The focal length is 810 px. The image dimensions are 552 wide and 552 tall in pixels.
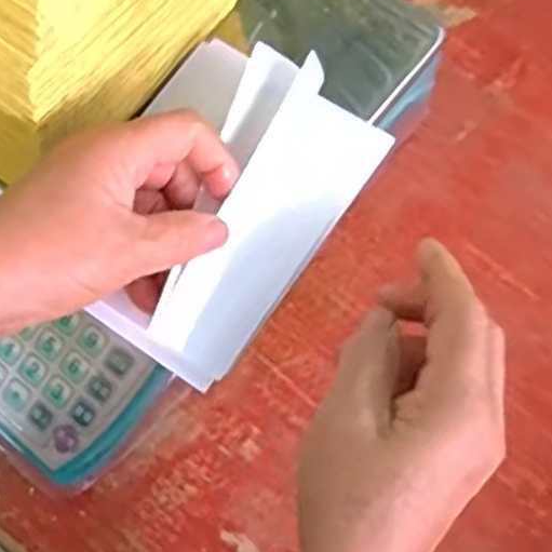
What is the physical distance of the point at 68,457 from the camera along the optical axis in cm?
41.2

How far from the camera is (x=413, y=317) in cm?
37.1

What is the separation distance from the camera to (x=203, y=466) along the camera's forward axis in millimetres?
459

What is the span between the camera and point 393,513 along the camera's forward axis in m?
0.306

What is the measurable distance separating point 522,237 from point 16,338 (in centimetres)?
31.5

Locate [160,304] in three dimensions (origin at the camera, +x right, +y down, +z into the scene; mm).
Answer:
(-52, 12, 354)

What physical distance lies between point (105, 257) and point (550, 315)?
302mm

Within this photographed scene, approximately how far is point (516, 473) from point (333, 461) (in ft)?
0.645

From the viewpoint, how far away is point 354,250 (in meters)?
0.515

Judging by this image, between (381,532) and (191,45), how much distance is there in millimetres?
260

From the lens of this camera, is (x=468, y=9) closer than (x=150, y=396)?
No

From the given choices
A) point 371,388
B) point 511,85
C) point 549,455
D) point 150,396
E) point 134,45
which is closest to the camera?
point 371,388

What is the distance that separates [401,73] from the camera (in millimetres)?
442

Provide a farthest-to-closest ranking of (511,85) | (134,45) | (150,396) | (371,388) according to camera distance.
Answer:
(511,85) > (150,396) > (134,45) > (371,388)

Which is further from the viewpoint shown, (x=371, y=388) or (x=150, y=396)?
(x=150, y=396)

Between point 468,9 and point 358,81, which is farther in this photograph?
point 468,9

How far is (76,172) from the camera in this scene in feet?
1.027

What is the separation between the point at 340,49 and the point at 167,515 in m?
0.272

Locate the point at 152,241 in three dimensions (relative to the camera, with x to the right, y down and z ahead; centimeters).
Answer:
(-5.0, -1.4, 32.3)

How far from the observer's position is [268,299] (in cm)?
38.0

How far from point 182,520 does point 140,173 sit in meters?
0.212

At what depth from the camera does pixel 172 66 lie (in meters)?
0.419

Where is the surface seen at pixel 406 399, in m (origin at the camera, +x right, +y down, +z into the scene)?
(0.050, 0.048, 0.324)
